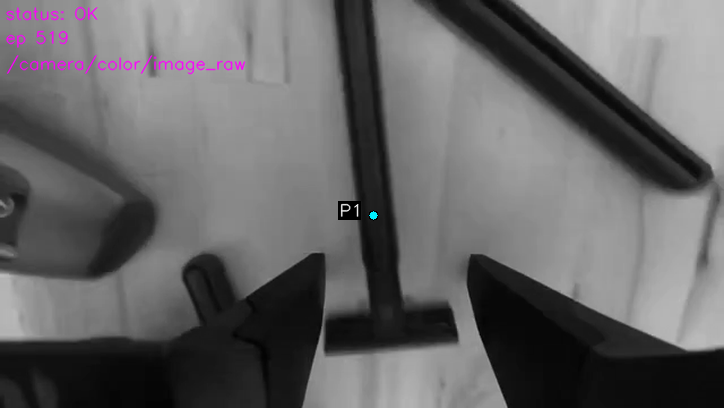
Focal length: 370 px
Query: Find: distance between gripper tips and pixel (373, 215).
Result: 1.8 centimetres.
